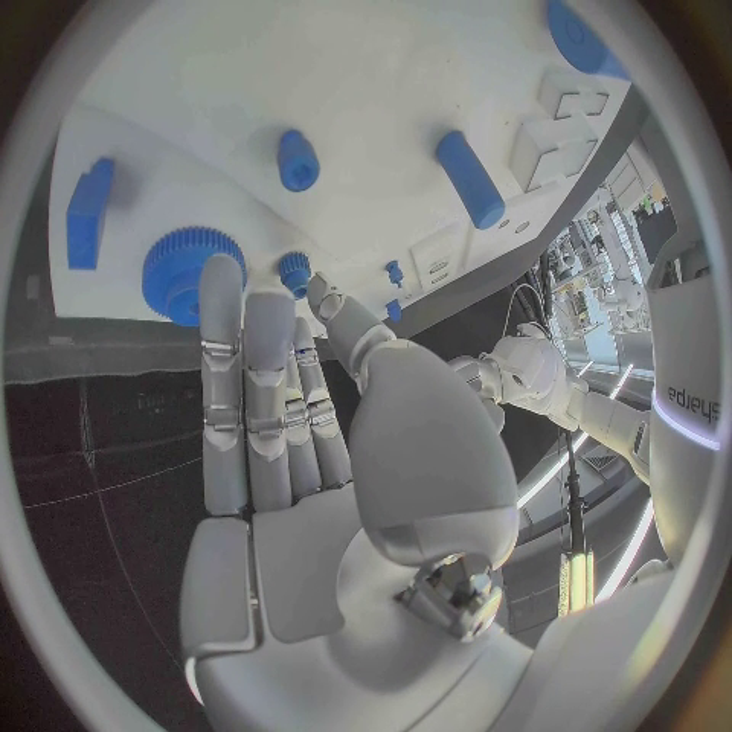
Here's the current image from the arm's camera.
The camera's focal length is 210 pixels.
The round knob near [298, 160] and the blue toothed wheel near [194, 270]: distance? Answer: The distance of the round knob near [298, 160] from the blue toothed wheel near [194, 270] is about 6.9 cm.
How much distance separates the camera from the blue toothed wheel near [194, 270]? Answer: The blue toothed wheel near [194, 270] appears at a camera distance of 7.7 cm.
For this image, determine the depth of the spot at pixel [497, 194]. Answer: The range from the camera to the spot at pixel [497, 194] is 6.2 cm.
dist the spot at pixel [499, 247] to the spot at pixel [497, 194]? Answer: The vector from the spot at pixel [499, 247] to the spot at pixel [497, 194] has a length of 23.8 cm.
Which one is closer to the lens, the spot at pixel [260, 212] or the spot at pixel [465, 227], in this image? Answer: Looking at the spot at pixel [260, 212] and the spot at pixel [465, 227], what sits nearer the lens is the spot at pixel [260, 212].
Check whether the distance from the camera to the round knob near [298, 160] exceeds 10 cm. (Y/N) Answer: N.
